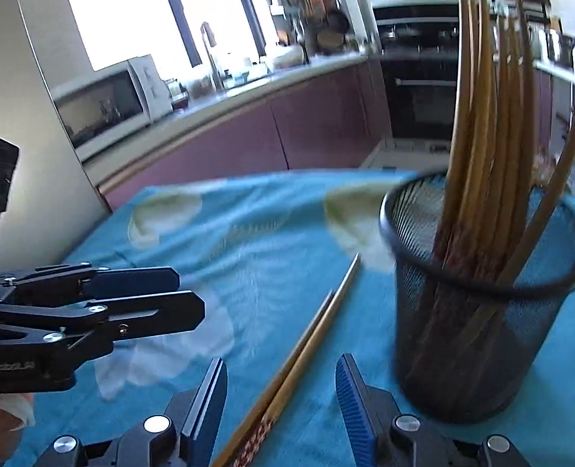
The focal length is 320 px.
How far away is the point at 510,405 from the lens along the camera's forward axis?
4.60 inches

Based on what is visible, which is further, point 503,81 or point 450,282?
point 503,81

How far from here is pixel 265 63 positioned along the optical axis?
1.953 meters

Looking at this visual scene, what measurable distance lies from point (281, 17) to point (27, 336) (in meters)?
2.517

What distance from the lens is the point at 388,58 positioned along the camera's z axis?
1958mm

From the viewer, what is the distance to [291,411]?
0.152 m

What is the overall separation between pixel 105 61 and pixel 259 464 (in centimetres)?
161.3

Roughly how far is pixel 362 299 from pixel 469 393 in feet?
0.354

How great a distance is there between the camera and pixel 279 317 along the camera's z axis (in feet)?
0.709

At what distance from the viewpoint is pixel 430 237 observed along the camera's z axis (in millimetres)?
144

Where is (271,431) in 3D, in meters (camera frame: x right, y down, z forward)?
(-0.008, 0.104, 0.144)

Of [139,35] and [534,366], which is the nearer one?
[534,366]

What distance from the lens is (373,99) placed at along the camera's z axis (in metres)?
2.179

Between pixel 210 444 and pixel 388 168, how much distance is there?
2.191 m

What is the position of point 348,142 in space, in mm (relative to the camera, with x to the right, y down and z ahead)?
(362, -559, 1827)

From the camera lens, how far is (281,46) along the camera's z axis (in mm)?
2007

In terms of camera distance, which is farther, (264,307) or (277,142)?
(277,142)
